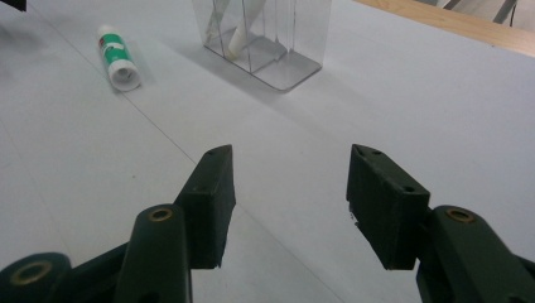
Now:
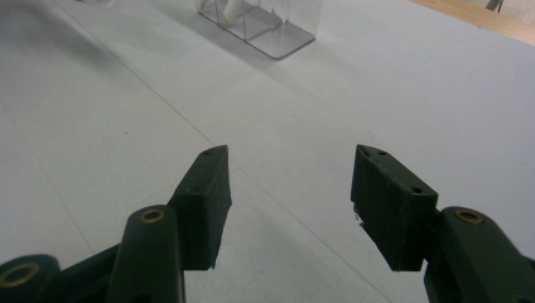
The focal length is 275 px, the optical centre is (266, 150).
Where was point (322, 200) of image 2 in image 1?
[334, 247]
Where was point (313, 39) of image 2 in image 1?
[319, 68]
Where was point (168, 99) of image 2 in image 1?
[174, 138]
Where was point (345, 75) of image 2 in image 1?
[353, 105]
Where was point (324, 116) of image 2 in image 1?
[334, 152]
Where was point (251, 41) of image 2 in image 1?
[257, 73]
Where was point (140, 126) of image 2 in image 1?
[146, 169]
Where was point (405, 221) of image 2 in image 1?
on the gripper
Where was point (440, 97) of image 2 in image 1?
[457, 126]
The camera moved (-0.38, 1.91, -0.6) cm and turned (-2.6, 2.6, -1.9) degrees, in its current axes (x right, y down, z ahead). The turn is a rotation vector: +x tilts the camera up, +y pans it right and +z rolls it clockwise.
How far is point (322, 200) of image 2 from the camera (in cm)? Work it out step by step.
Same point in image 1: (334, 247)
Lens distortion: small
With the camera's turn undone = (334, 247) rotated by (2.6, -2.6, 1.9) degrees = (317, 234)
Parallax in y = 234 - 200 = 34 px
Pixels from centre = 234 - 150 = 84 px
Depth = (focal length * move down - pixels from centre * move ahead) / parallax = (275 * 1.91 - 84 * (-0.6)) / 34 = (525.25 - (-50.4)) / 34 = 575.65 / 34 = 16.9 cm
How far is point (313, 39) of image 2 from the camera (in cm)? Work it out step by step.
Same point in image 1: (319, 68)
Lens distortion: small
With the camera's turn undone = (319, 68) rotated by (2.6, -2.6, 1.9) degrees = (310, 57)
Parallax in y = 57 - 39 = 18 px
Pixels from centre = 57 - 150 = -93 px
Depth = (focal length * move down - pixels from centre * move ahead) / parallax = (275 * 1.91 - (-93) * (-0.6)) / 18 = (525.25 - 55.8) / 18 = 469.45 / 18 = 26.1 cm
